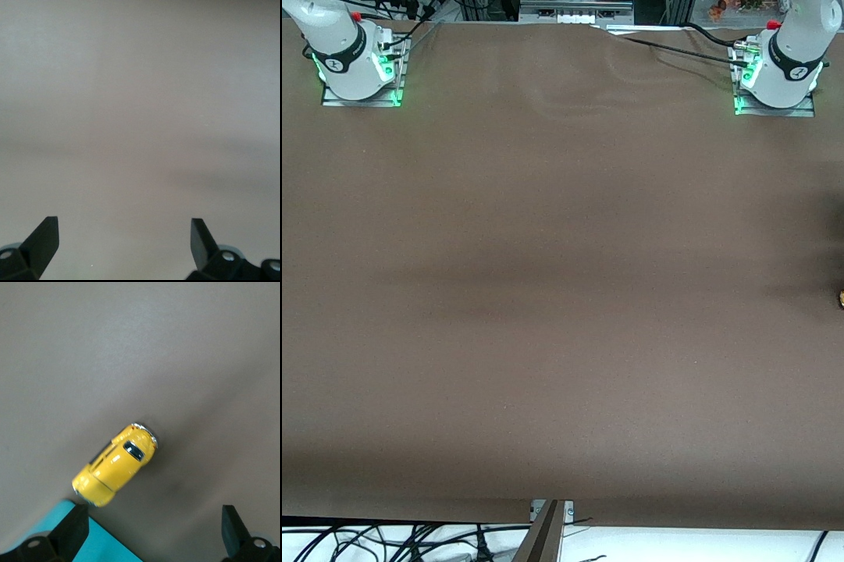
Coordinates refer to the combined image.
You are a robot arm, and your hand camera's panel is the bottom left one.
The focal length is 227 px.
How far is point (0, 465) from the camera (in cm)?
25.6
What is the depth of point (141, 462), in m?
0.245
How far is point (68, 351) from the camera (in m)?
0.240
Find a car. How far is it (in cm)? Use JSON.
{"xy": [116, 465], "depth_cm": 23.6}
